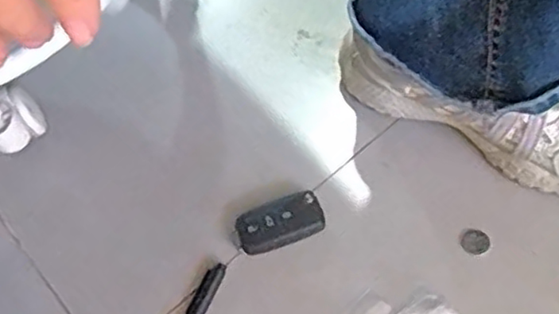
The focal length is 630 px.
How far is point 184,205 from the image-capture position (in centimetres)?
50.2

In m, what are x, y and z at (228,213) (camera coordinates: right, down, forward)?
(-0.038, 0.043, 0.489)

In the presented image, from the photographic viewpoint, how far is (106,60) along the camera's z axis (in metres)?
0.59

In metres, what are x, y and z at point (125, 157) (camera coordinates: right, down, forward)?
(-0.125, 0.001, 0.535)

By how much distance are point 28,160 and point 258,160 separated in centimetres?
19.0

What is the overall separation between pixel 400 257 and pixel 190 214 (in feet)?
0.54

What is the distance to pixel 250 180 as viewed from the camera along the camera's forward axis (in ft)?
1.65

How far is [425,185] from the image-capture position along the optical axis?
0.47 metres

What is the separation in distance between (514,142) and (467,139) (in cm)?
5.0

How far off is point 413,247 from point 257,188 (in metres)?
0.13

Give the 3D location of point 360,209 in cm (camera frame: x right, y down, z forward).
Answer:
(6.2, 4.0, 47.4)

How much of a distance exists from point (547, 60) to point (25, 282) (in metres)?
0.40

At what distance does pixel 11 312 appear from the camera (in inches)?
18.90

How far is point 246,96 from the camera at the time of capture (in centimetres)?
54.3

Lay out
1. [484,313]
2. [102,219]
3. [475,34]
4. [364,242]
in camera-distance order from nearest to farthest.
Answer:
[475,34]
[484,313]
[364,242]
[102,219]

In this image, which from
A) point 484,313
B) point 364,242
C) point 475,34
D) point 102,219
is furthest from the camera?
point 102,219

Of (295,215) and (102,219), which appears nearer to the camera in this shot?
(295,215)

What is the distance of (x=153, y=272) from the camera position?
0.48m

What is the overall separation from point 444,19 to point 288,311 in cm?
22.4

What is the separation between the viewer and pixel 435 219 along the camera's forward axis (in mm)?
458

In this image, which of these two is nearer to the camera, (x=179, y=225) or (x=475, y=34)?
(x=475, y=34)

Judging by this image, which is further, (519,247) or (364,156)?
(364,156)

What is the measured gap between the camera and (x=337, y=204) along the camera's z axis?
47.9 cm
